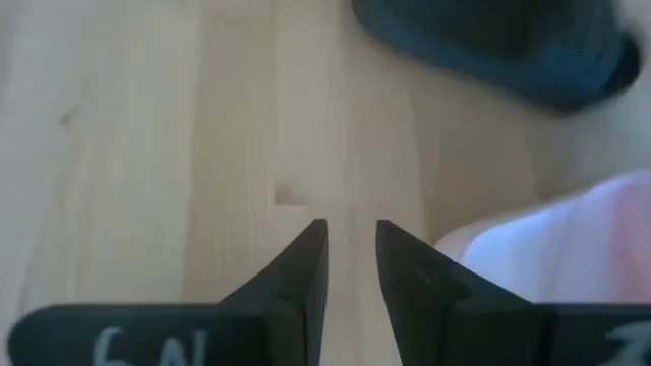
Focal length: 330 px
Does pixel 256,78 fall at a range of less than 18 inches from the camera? Yes
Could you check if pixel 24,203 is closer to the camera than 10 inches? Yes
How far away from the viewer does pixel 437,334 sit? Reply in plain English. That's 2.4 inches.
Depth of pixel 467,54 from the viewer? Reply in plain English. Approximately 9.1 inches.
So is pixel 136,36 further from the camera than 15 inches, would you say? No
